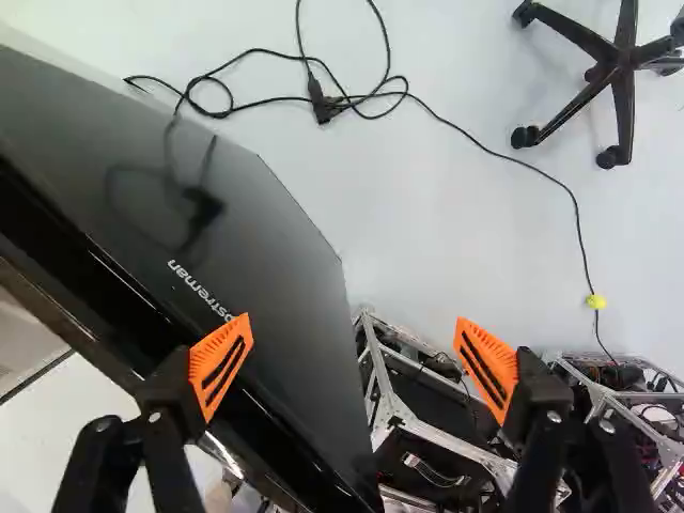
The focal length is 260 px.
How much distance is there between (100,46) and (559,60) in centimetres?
145.1

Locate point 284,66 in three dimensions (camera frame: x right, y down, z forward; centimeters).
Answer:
(-20.5, -61.1, 77.4)

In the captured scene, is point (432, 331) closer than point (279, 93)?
No

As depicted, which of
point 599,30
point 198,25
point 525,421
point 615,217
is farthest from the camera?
point 615,217

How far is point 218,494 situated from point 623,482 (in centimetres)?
142.5

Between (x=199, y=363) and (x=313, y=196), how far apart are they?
821mm

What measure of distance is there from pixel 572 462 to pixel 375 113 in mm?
937

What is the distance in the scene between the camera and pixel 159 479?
8.3 cm

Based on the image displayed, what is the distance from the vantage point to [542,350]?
3.810 ft

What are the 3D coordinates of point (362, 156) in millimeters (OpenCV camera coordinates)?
(37, -375, 870)

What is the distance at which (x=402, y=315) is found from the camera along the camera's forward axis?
104.4 cm

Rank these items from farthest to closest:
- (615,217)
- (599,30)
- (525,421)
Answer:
(615,217) > (599,30) > (525,421)

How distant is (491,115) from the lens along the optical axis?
0.870 meters

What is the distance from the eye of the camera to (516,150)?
0.910 m

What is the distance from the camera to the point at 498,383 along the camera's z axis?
0.127 m

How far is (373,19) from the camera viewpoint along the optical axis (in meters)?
0.761

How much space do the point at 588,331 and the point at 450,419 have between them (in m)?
0.962

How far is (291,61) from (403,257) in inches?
28.83

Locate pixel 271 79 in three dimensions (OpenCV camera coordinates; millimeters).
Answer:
(-246, -576, 780)

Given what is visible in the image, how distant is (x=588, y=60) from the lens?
843 millimetres

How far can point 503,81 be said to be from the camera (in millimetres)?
843

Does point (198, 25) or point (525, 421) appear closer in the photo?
point (525, 421)

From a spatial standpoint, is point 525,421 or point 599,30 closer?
point 525,421
